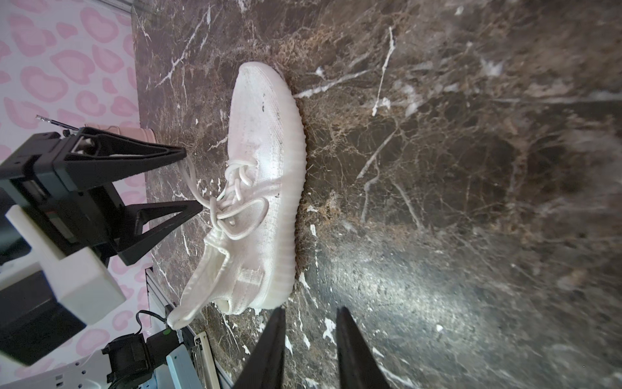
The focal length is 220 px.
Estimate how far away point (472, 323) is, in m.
0.138
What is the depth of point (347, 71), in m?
0.176
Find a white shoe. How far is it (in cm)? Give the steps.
Location: (266, 182)
Opposite edges: (229, 314), (255, 62)
Span in the image = √((255 − 229)² + (314 − 62)²) = 253 px
Real span ≈ 22.4 cm
Distance from the camera = focal length × real span / span in the image = 220 × 22.4 / 253 = 19.5 cm
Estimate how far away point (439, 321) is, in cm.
15.0
